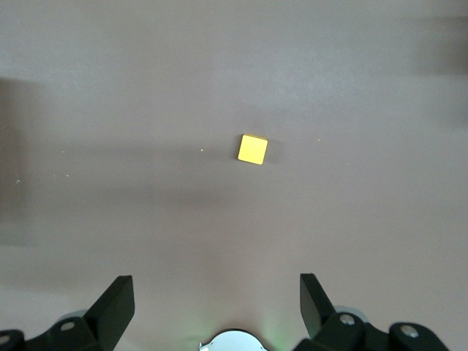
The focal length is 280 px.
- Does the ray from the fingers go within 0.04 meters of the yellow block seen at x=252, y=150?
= no
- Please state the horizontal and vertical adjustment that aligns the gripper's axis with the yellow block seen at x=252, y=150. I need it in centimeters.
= right 4.7, then up 6.5
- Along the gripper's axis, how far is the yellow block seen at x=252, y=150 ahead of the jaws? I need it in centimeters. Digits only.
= 39.9
